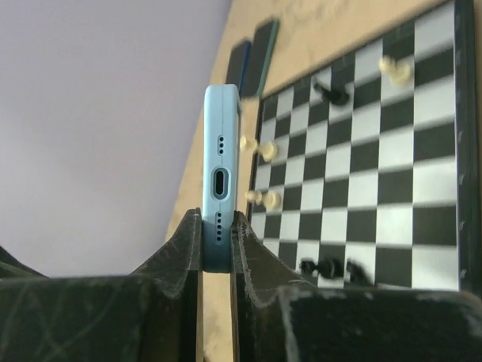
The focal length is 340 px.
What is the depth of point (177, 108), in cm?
87.7
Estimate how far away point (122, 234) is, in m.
0.895
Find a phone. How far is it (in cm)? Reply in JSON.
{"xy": [221, 98], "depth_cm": 12.5}
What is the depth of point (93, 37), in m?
0.772
